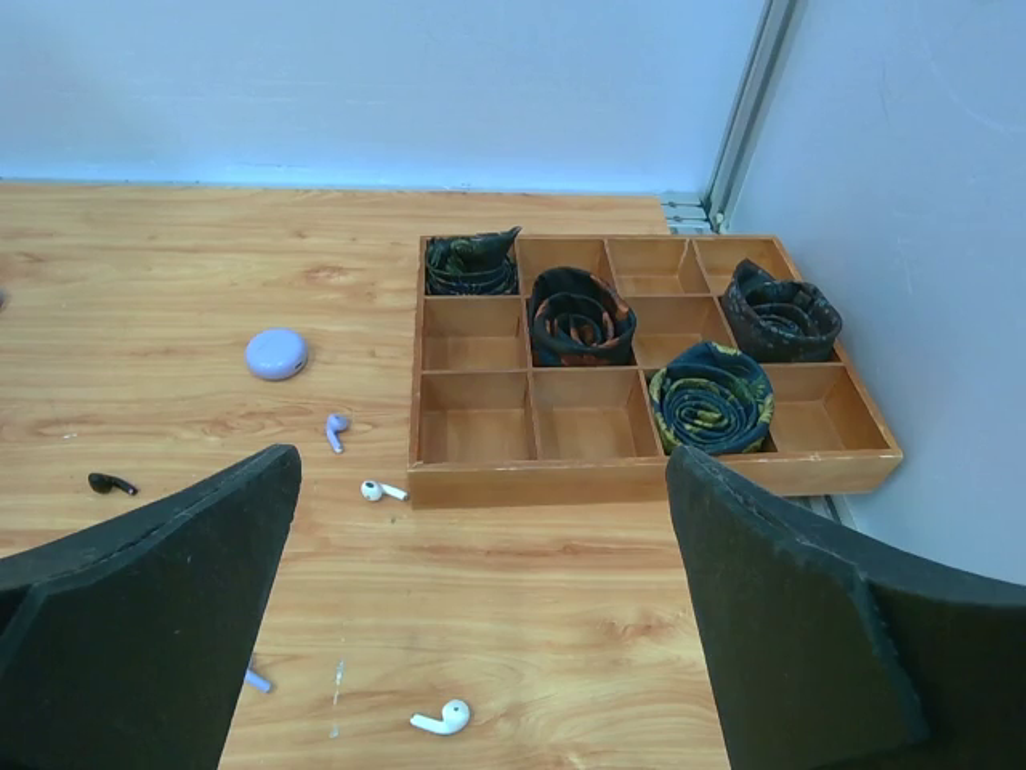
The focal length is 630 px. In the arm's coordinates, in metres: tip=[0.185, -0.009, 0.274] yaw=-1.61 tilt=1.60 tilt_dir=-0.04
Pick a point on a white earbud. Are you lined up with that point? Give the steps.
White earbud: at (454, 721)
Where the gripper would land if lowered vertically: (474, 738)
Offset right in the image ≈ -0.012 m
Offset up in the image ≈ 0.008 m
Image right, in the arm's axes = (cos(yaw), sin(yaw)) = (cos(-1.61), sin(-1.61)) = (-0.039, -0.999)
Image up, in the arm's axes = (-sin(yaw), cos(yaw)) = (0.999, -0.039)
Move = offset right × image right + offset up × image up = -0.012 × (-0.039, -0.999) + 0.008 × (0.999, -0.039) = (0.008, 0.012) m
Goal = tip + move = (0.185, -0.009) + (0.008, 0.012) = (0.193, 0.003) m
Distance to move = √(0.008² + 0.012²) = 0.014 m
Lined up (within 0.02 m)? 0.014 < 0.02, so yes
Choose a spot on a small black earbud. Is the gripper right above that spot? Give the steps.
Small black earbud: at (101, 482)
Where the gripper would land if lowered vertically: (474, 738)
Offset right in the image ≈ -0.270 m
Offset up in the image ≈ 0.157 m
Image right, in the arm's axes = (cos(yaw), sin(yaw)) = (cos(-1.61), sin(-1.61)) = (-0.039, -0.999)
Image up, in the arm's axes = (-sin(yaw), cos(yaw)) = (0.999, -0.039)
Move = offset right × image right + offset up × image up = -0.270 × (-0.039, -0.999) + 0.157 × (0.999, -0.039) = (0.167, 0.264) m
Goal = tip + move = (0.185, -0.009) + (0.167, 0.264) = (0.352, 0.255) m
Distance to move = √(0.167² + 0.264²) = 0.312 m
Lined up (within 0.02 m)? 0.312 ≥ 0.02, so no
